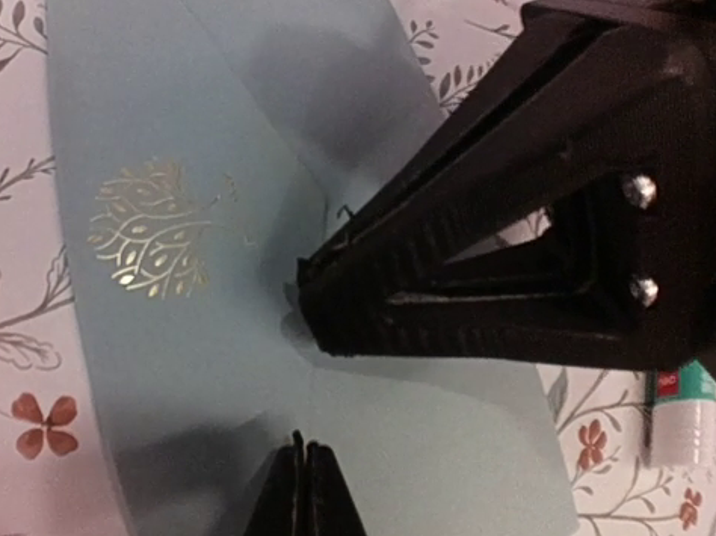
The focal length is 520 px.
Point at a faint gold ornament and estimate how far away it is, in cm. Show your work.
Location: (150, 227)
Edge pixels: (95, 216), (200, 237)
Apparent size = sqrt((200 - 95)**2 + (237 - 216)**2) = 107 px
Actual size ~ 2.3 cm
Distance from the camera = focal length * actual size / apparent size = 520 * 2.3 / 107 = 11.2 cm
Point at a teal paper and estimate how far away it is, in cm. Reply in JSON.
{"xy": [166, 61], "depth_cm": 12.6}
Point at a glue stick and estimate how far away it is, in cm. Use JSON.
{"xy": [680, 393], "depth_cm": 12.9}
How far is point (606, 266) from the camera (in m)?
0.087
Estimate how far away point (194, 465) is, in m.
0.091
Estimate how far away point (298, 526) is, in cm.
7.4
